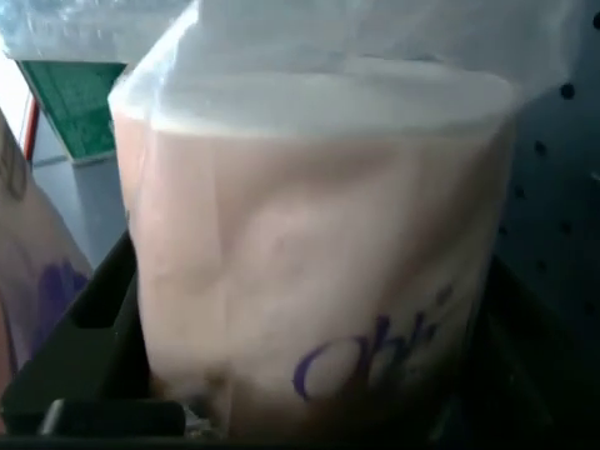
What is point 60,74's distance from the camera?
0.35 metres

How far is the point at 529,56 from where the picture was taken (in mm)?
213

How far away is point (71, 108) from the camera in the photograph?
37.1cm

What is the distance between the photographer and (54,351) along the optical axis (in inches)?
2.89

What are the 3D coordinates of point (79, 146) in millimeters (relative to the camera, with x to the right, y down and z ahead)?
(-229, -81, 400)

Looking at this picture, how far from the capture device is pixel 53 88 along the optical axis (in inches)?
13.90

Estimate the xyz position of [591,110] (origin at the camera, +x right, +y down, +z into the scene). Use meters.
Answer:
(0.129, -0.051, 0.190)

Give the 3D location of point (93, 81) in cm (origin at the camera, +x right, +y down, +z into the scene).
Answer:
(-19.4, -13.4, 36.2)

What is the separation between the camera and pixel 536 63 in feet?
0.69

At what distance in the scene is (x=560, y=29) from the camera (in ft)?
0.65

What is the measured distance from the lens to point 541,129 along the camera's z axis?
211mm

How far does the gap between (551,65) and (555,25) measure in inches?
0.70

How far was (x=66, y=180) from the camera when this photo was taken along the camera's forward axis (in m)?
0.38
